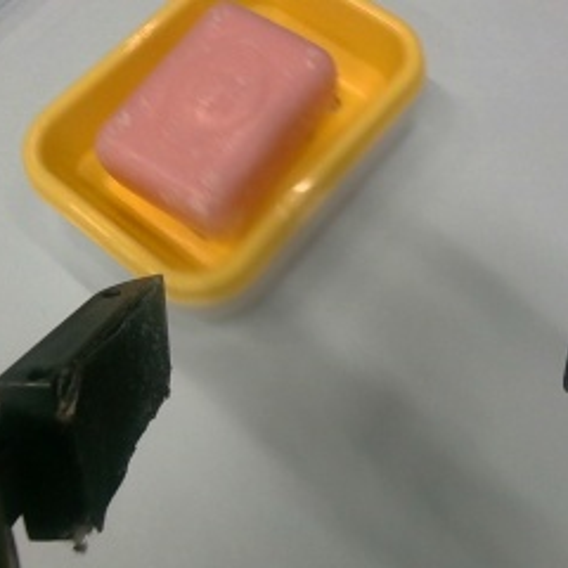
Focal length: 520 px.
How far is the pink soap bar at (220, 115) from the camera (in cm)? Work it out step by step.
True size ≈ 5.4 cm
Edges: (159, 67), (286, 166)
Apparent size = sqrt((286 - 159)^2 + (166 - 67)^2) = 161 px
Depth = focal length * true size / apparent size = 520 * 5.4 / 161 = 17.4 cm
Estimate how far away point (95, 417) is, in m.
0.069
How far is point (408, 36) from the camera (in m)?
0.182
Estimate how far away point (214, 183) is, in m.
0.158
